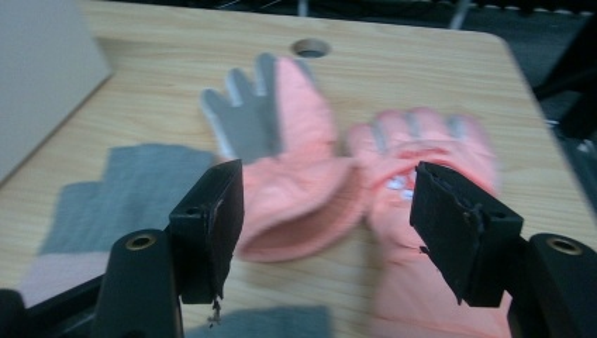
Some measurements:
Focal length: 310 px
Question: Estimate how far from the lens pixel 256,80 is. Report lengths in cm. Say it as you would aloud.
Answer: thirty centimetres

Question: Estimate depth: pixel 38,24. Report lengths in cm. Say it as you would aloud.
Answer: twenty-six centimetres

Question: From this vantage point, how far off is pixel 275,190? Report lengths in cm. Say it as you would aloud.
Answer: nineteen centimetres

